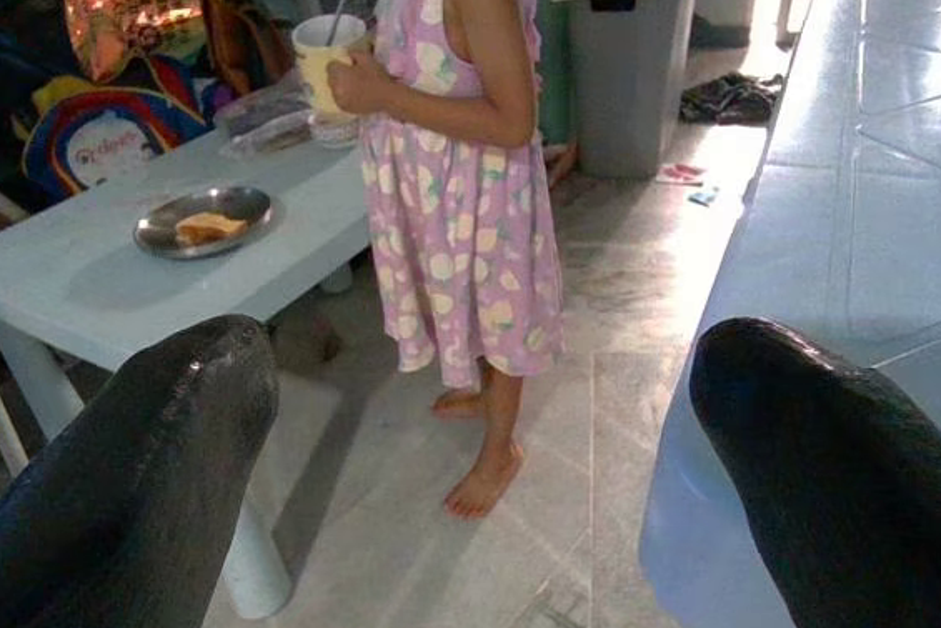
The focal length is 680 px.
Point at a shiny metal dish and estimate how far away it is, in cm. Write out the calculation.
Location: (248, 205)
Edge pixels: (136, 240), (270, 207)
Span in the image = √((270 - 136)² + (240 - 207)²) = 138 px
Actual span ≈ 17.7 cm
Depth = focal length × actual span / span in the image = 680 × 17.7 / 138 = 87.2 cm
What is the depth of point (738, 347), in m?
0.096
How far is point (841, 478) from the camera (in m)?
0.071
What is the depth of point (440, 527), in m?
1.042
